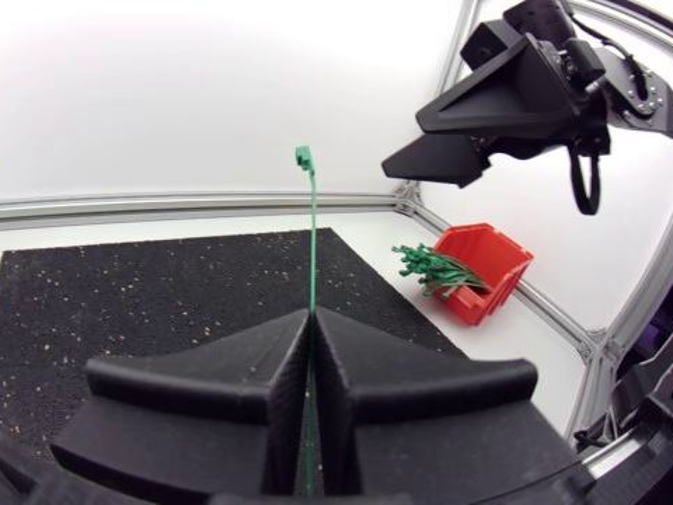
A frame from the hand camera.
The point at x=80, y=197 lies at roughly 40 centimetres from the camera.
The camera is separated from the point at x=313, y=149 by 68 centimetres.
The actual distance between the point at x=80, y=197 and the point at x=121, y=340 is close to 30 centimetres.
